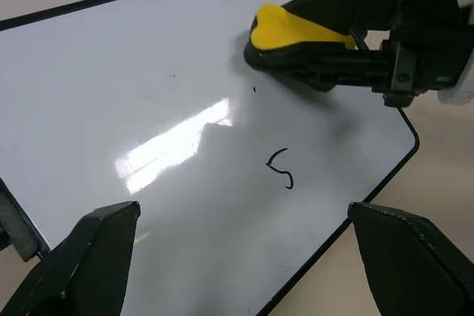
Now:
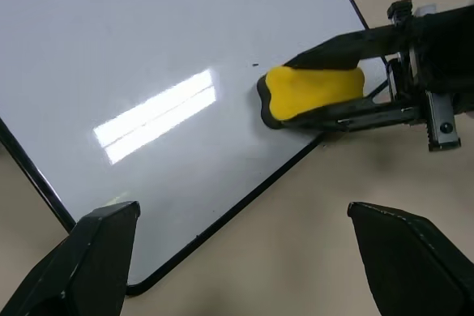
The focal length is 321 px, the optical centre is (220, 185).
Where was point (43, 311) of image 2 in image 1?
on the gripper
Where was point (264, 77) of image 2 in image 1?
moved
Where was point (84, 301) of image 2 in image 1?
on the gripper
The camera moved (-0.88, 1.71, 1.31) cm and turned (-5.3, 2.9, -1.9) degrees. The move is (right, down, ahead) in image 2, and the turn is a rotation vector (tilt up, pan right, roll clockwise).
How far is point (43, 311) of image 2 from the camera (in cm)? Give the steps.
Match in image 1: it moves with the camera, so can't triangulate
Depth by eye ≈ 5.7 cm
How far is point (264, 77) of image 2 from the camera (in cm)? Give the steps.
Match in image 1: it moved, so can't triangulate
Depth by eye ≈ 18.9 cm
